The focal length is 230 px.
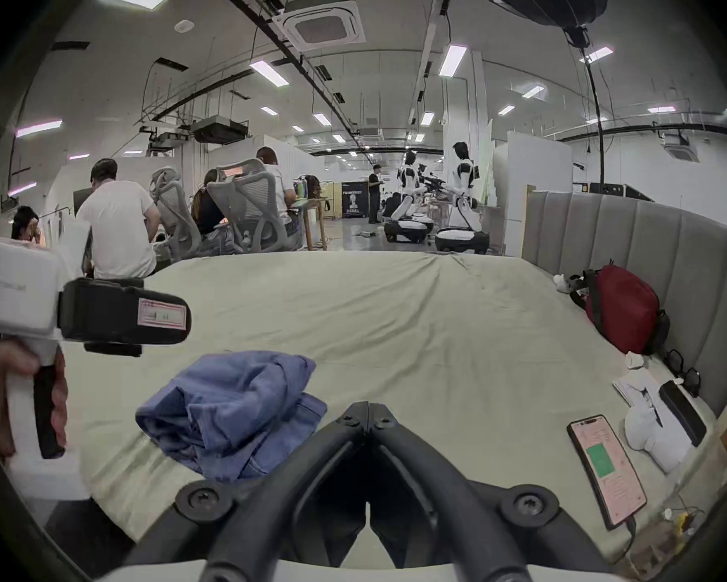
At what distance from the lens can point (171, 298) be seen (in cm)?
16.8

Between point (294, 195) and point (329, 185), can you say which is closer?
point (294, 195)

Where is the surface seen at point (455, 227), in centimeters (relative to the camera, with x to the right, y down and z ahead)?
(131.9, -93.3, 315.7)

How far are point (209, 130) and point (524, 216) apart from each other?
747.3 centimetres

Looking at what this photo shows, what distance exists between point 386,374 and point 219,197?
1.560m

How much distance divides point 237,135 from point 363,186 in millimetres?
4378

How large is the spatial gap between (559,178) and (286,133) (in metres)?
7.949

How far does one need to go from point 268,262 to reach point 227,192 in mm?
709

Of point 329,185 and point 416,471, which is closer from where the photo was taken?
point 416,471

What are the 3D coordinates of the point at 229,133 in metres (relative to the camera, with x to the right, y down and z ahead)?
(-3.958, -4.662, 5.194)

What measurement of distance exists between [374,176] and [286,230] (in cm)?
541.5

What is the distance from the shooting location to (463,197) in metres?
2.676

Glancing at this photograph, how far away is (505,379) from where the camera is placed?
0.982 ft

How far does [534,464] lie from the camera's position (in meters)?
0.164

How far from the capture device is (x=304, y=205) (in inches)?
66.87

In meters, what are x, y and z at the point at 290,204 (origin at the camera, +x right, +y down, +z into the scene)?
(-0.553, -0.659, 1.657)

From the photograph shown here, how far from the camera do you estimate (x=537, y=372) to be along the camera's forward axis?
299mm

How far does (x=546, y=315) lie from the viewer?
467 mm

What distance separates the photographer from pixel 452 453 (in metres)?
0.203

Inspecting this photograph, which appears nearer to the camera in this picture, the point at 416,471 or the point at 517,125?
the point at 416,471

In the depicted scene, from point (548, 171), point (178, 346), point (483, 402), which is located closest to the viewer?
point (483, 402)

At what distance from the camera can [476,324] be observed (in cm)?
45.4

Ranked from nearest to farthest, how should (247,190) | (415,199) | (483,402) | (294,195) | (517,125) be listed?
(483,402), (247,190), (294,195), (415,199), (517,125)
